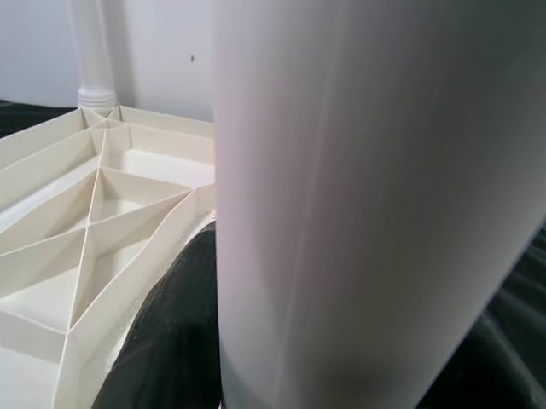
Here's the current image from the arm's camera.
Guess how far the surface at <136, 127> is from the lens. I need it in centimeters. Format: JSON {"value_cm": 39.1}
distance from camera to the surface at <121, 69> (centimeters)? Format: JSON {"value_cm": 42.6}
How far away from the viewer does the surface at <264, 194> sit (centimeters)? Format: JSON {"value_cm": 5.2}
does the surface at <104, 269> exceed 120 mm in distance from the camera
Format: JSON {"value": true}
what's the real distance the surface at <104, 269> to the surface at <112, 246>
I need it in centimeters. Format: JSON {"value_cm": 2.3}
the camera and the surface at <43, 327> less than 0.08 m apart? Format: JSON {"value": false}
